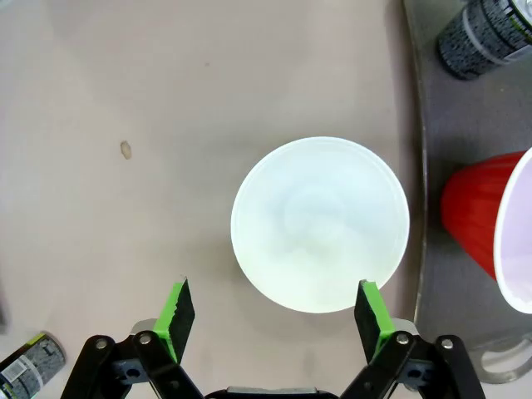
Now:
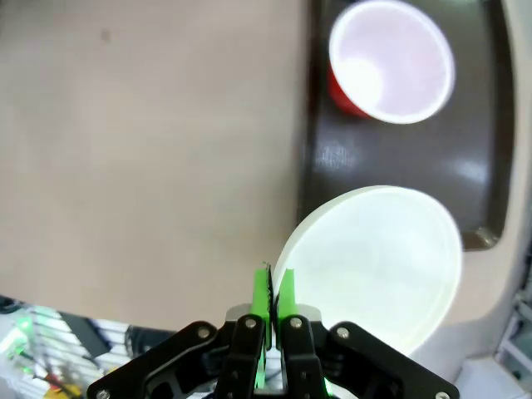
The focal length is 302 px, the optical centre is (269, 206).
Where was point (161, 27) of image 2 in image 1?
[209, 137]
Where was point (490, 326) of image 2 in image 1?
out of view
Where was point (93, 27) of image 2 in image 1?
[110, 134]
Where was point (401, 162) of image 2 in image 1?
hidden
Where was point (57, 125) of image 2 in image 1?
[92, 268]
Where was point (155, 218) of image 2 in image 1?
[237, 373]
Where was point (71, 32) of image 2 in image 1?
[81, 142]
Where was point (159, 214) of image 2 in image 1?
[242, 370]
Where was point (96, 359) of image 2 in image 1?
out of view
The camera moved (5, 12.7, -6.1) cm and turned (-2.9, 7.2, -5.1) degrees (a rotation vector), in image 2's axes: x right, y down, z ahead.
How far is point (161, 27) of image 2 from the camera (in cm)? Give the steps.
Same point in image 1: (209, 137)
Lens distortion: too large to triangulate
Depth ≈ 27.9 cm
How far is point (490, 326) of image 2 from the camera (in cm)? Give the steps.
Same point in image 1: out of view, so can't triangulate
Depth ≈ 142.4 cm
